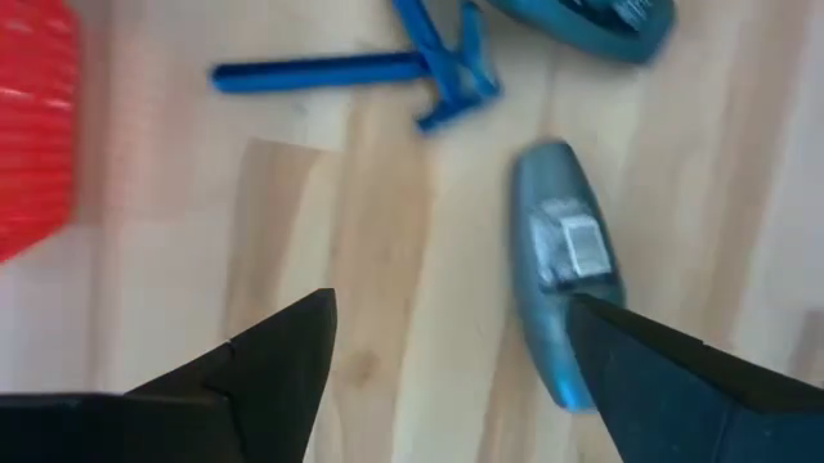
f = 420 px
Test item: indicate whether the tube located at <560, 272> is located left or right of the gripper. Right.
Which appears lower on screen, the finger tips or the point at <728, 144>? In the photo, the finger tips appear lower than the point at <728, 144>.
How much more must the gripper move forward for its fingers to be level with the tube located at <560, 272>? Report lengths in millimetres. About 64 mm, forward only.
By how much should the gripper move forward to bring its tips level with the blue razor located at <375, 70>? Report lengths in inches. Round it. Still 4 in.
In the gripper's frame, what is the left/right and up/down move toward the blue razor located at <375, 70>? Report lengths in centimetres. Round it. Move the gripper 3 cm to the left and 6 cm up.
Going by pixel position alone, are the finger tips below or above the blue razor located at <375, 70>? In the photo, the finger tips are below the blue razor located at <375, 70>.
